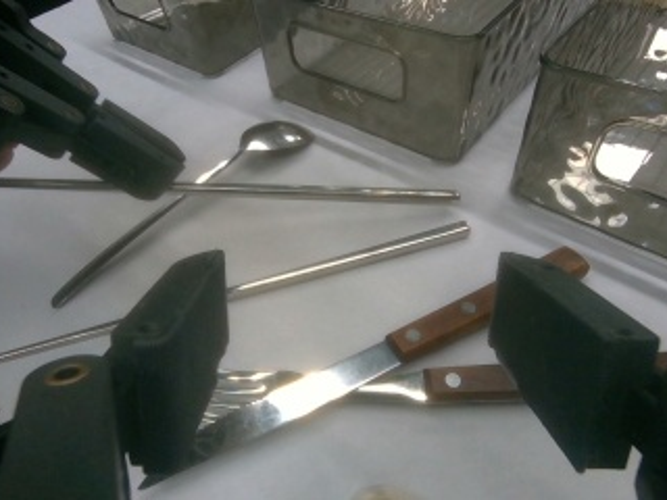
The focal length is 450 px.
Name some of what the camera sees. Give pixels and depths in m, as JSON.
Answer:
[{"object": "steel knife", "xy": [367, 363], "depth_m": 0.184}]

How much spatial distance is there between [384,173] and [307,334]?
112 millimetres

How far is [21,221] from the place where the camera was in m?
0.27

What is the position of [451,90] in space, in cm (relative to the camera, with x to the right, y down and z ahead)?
(5.9, -8.0, 23.0)

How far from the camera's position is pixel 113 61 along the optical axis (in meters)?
0.39

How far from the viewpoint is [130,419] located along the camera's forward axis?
0.07m

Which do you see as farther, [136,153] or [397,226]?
[397,226]

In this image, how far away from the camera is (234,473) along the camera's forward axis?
0.553 feet

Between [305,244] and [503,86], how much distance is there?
5.87 inches

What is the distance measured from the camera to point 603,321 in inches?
2.88

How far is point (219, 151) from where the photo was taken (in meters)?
0.29

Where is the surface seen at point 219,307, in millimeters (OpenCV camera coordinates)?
(-24, 12, 94)

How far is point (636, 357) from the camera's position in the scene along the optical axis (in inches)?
2.71

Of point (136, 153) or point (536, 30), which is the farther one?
point (536, 30)

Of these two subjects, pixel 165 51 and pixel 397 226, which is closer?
pixel 397 226

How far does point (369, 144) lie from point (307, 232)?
0.08 m

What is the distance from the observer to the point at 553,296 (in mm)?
81

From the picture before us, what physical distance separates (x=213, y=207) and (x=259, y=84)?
130 millimetres
